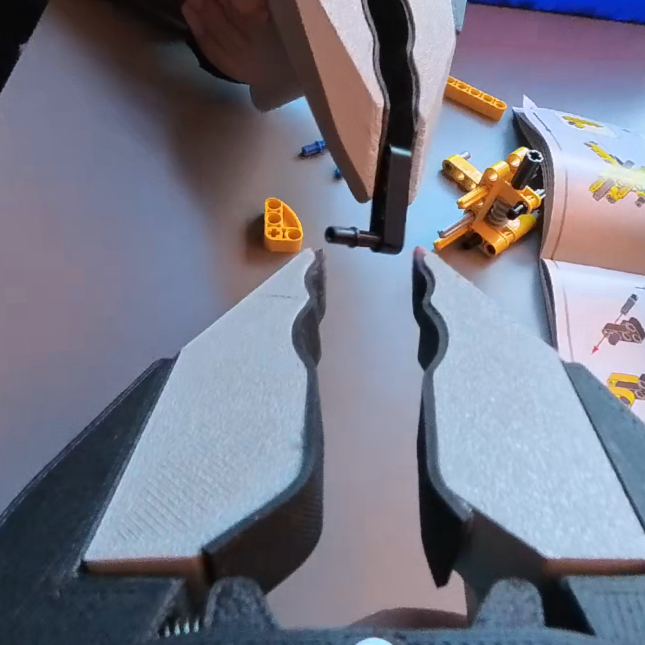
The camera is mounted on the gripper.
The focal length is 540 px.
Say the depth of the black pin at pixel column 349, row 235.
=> Around 15 cm.
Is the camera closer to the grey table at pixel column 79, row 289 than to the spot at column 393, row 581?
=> No.
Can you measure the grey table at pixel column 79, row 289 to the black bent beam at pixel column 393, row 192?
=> Around 12 cm.
